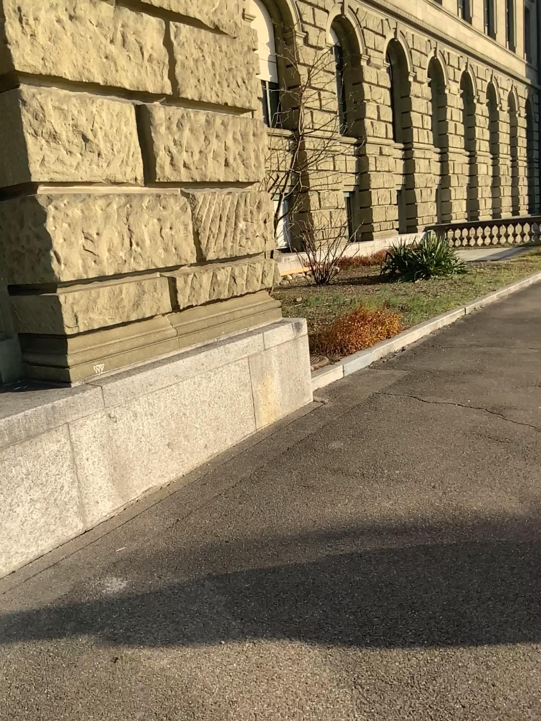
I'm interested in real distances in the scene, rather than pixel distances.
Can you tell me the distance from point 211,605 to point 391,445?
5.97ft

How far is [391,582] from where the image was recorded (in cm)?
245

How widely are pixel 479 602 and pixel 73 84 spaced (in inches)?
122

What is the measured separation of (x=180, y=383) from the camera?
3.66 meters

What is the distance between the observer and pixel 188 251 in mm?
3873

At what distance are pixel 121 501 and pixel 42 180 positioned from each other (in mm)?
1749

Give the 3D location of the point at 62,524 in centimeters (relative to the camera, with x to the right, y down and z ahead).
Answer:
(-104, 86, 299)

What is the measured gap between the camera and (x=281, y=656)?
2100 mm

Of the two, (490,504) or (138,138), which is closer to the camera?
(490,504)

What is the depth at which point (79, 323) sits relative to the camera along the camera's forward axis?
10.5 ft

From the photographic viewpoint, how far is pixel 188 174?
12.5 feet

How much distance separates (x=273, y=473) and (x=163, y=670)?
1.61 metres

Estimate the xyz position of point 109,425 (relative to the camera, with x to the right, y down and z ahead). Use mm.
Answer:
(-861, 393, 3230)

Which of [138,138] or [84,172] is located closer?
[84,172]

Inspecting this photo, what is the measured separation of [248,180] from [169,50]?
3.31 ft

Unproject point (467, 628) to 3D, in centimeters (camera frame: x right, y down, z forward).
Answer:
(72, 100, 216)

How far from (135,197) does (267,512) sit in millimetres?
1942

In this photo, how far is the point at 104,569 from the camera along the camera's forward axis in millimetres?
2723

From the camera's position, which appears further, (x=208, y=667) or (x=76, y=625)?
(x=76, y=625)

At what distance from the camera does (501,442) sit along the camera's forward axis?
3.76m

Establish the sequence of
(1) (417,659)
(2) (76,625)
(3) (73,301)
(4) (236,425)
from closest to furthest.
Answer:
(1) (417,659), (2) (76,625), (3) (73,301), (4) (236,425)

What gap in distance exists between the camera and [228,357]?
4012 millimetres

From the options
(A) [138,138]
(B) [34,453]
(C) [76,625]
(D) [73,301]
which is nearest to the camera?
(C) [76,625]
